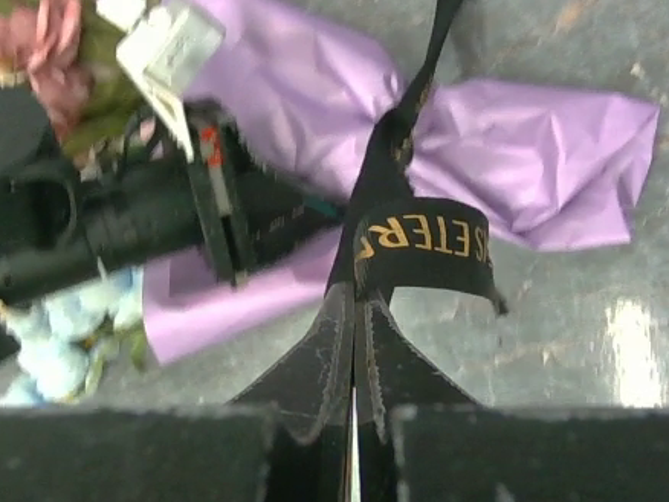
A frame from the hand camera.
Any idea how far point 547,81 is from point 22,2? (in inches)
Going straight from point 547,81 to point 22,2 covers 13.6 in.
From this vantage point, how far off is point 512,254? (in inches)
The distance between the lens and point 512,254 is 15.0 in.
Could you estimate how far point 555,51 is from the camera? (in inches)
The depth of point 555,51 is 14.7 in.
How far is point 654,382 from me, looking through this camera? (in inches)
The camera is separated from point 654,382 by 13.7 in.
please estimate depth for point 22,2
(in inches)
Point 22,2 has a depth from the camera of 15.2 in.
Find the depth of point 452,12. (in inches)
The photo places point 452,12 at a depth of 15.7 in.
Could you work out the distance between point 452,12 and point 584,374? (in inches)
A string stretched from point 452,12 to point 584,374 would measure 10.0 in.
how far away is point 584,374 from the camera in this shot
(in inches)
Measured from the camera, point 584,374 is 14.3 in away.
